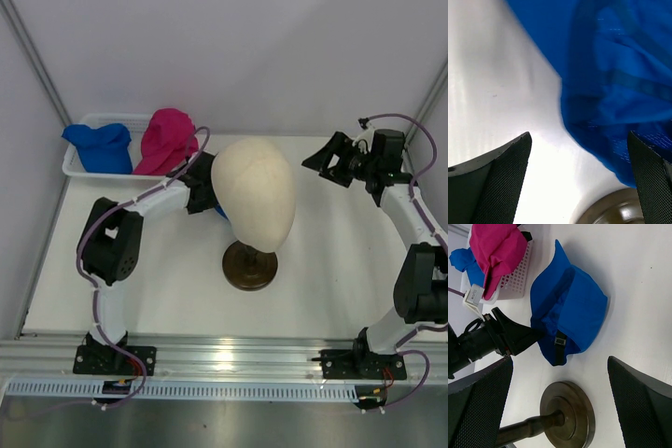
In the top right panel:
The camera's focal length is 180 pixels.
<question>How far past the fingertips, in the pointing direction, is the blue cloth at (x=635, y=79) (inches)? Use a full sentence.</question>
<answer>The approach depth from the fingertips to the blue cloth at (x=635, y=79) is about 2.0 inches.</answer>
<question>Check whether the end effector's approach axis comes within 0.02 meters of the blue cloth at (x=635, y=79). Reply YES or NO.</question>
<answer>NO.</answer>
